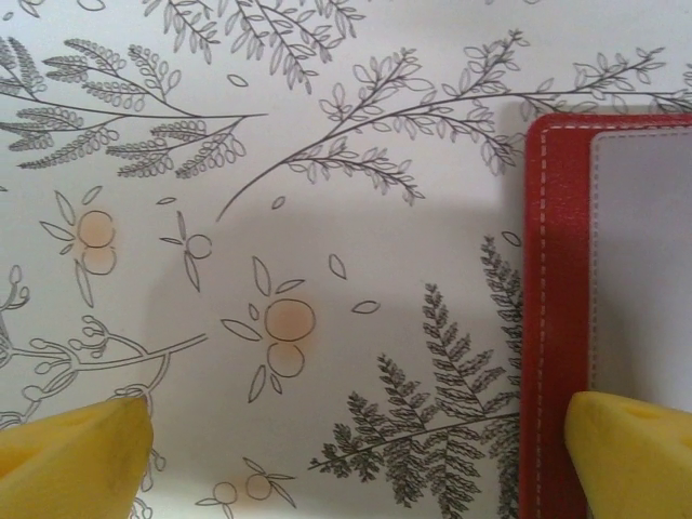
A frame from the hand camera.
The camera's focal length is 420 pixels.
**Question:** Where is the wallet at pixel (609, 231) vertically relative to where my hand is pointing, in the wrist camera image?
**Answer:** Up 0.037 metres

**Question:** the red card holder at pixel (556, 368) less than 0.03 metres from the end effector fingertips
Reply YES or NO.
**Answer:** NO

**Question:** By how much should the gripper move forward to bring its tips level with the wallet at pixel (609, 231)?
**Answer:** 0.017 metres

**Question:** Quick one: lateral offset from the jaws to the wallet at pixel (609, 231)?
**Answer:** Right 0.056 metres

